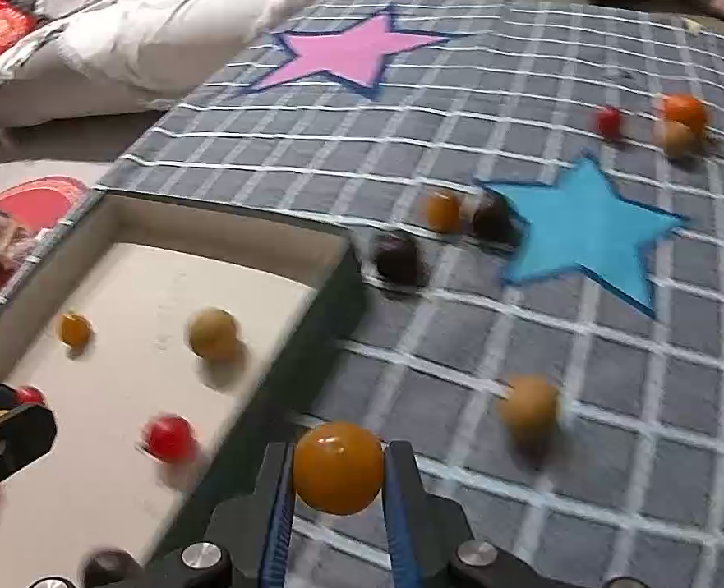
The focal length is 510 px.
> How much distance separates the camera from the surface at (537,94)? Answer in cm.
Close to 36.4 cm.
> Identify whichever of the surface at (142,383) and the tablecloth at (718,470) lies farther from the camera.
The surface at (142,383), by depth.
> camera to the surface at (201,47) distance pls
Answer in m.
Looks like 1.134 m.
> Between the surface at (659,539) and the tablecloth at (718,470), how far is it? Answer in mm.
The distance is about 42 mm.
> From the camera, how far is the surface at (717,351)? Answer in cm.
It's about 20.1 cm away.
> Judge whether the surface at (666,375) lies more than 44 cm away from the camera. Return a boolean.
False
